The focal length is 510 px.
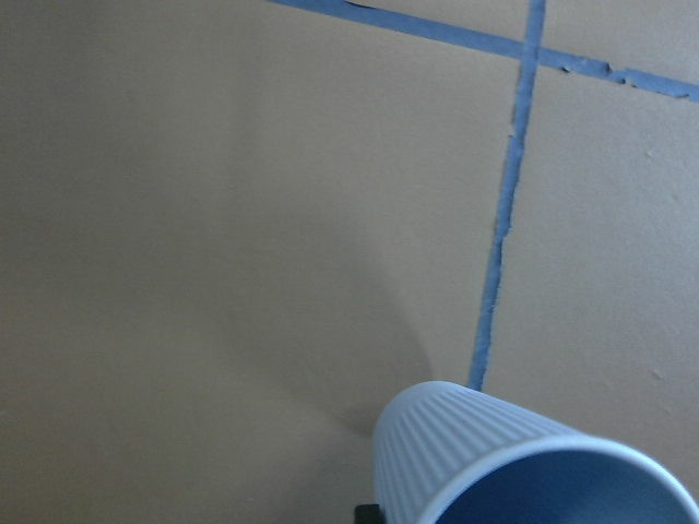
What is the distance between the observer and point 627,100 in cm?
28.7

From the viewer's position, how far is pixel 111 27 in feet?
0.806

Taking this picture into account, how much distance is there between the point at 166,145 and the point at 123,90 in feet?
0.109

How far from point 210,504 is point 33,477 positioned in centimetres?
8.4

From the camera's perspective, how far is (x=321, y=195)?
26.1 cm

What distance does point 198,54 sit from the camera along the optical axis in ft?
0.826

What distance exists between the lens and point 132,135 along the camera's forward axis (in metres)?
0.247

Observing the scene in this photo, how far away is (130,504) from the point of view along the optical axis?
0.807 ft

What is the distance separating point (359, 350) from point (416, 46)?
0.535ft

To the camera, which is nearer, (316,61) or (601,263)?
(316,61)

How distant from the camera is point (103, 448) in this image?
9.62 inches

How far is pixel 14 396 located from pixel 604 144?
1.085ft

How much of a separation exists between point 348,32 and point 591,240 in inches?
6.84

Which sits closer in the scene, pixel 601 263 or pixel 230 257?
pixel 230 257

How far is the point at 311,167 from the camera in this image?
0.853 ft

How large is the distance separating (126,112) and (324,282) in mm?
127

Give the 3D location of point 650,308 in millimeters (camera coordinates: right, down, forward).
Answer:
(171, 25, 289)

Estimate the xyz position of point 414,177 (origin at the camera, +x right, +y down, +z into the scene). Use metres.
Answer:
(0.034, -0.046, 0.268)

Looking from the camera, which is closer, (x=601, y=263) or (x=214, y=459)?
(x=214, y=459)

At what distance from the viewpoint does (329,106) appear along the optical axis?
261 millimetres

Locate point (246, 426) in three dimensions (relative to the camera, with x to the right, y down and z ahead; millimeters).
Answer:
(-52, 81, 255)
